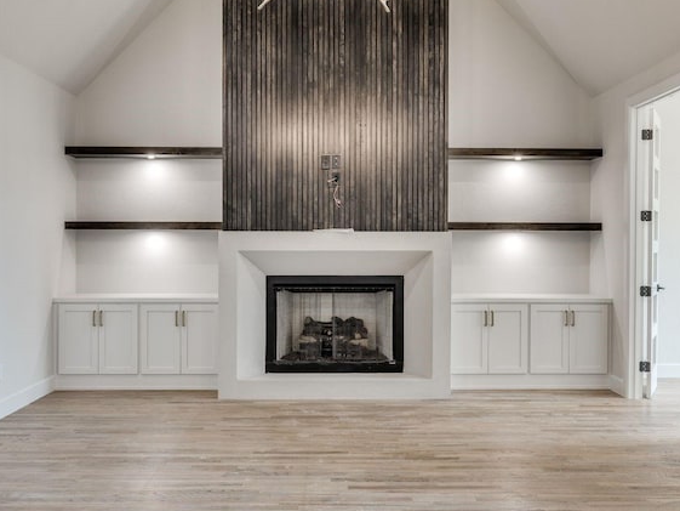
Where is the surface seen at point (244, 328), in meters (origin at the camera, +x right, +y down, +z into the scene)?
(-0.82, 0.62, 5.34)

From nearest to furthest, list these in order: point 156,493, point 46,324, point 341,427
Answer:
point 156,493 < point 341,427 < point 46,324

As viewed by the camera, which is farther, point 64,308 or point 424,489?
point 64,308

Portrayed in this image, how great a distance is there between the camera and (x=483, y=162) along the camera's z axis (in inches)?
233

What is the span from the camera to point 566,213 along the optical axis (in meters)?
5.97

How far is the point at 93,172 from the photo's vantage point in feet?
19.2

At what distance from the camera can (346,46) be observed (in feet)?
18.1

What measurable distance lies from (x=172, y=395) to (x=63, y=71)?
2.89 metres

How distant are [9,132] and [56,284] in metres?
1.44

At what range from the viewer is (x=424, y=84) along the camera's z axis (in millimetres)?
5519

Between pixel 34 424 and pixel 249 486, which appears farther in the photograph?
pixel 34 424

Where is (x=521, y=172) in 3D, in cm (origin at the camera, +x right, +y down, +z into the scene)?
(172, -78, 592)

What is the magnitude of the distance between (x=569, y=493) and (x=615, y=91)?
3.73 metres

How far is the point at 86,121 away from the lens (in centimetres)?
581

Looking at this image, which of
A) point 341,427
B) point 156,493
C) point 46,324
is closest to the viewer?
point 156,493

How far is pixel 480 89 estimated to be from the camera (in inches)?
231

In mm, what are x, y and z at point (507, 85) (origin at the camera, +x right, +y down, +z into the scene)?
(1571, -1594, 5867)

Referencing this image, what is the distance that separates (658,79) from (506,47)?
1.52m

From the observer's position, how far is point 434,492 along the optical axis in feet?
10.5

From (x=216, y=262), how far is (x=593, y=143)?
3719 millimetres

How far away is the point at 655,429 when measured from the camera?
4.38 m

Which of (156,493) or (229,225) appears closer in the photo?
(156,493)

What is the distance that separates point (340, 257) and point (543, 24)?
2.68m
